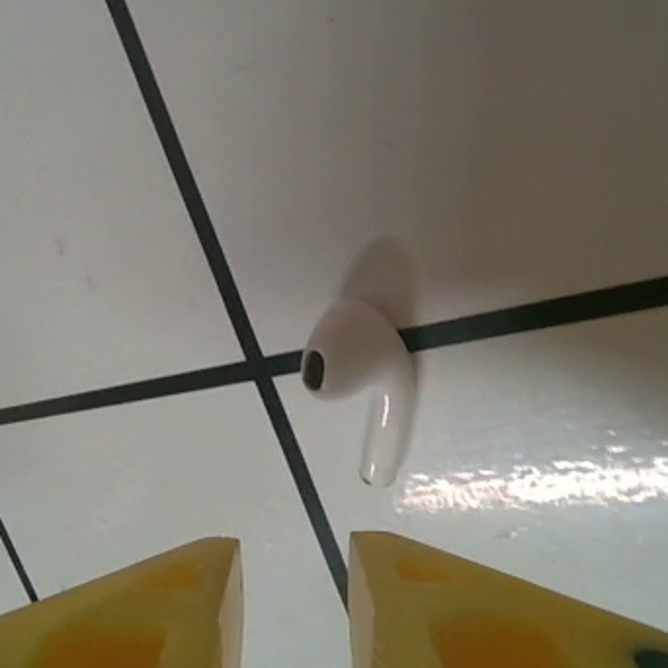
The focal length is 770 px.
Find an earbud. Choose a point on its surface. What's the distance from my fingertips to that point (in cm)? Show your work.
Where the fingertips would meet: at (295, 574), depth: about 9.3 cm
Earbud: at (354, 350), depth: about 12.4 cm
Ahead = object depth - fingertip depth = 12.4 - 9.3 = 3.1 cm
Right of the fingertips: about 1.0 cm
Down from the fingertips: about -2.5 cm
Distance = sqrt(ahead^2 + right^2 + down^2) = sqrt(3.1^2 + 1.0^2 + (-2.5)^2) = 4.1 cm
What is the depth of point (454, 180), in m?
0.107
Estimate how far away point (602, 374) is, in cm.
10.6
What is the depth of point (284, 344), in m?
0.132
